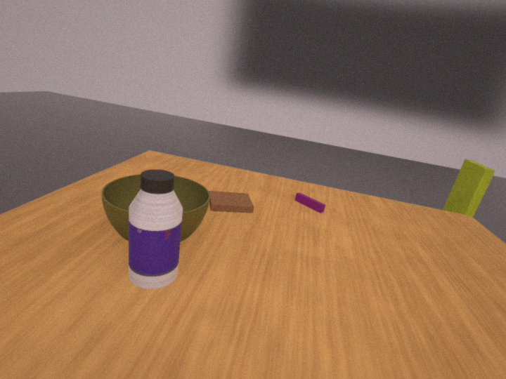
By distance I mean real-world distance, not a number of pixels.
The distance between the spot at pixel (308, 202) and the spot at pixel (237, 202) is 13.9 cm.
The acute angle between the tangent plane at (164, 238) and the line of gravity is 0°.
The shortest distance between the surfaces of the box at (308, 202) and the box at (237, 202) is 9.6 cm.
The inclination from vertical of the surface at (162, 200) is 28°.
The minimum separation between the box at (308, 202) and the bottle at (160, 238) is 29.0 cm.
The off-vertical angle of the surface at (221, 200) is 90°.
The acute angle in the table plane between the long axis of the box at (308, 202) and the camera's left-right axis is 46°.
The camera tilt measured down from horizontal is 21°.
